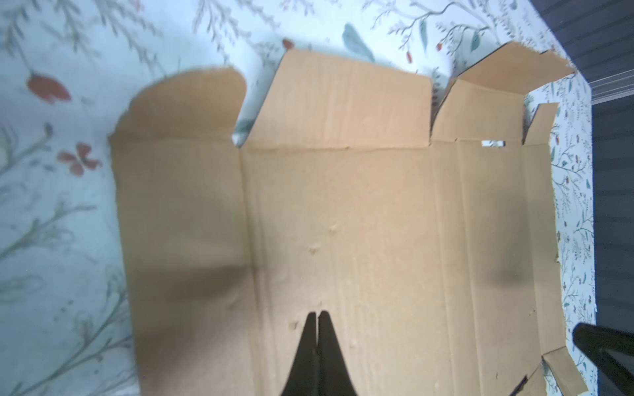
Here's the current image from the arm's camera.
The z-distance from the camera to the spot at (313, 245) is 14 cm.
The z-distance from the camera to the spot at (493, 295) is 24 cm.
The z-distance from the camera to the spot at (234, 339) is 11 cm.
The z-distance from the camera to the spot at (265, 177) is 12 cm.
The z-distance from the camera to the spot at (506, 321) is 25 cm.
